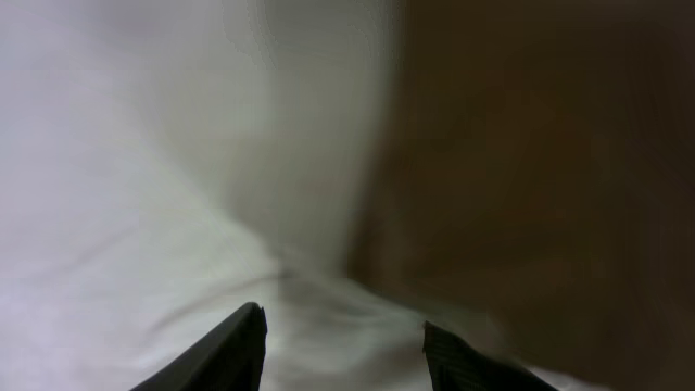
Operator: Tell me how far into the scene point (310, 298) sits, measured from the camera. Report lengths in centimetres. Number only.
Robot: 12.5
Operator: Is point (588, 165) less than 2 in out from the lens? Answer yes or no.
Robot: no
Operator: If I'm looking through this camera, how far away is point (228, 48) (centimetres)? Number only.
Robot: 9.0
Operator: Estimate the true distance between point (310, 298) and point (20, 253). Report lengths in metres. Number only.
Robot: 0.120
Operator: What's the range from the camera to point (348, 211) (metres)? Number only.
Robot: 0.106
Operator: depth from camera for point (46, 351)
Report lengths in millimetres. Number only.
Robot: 172
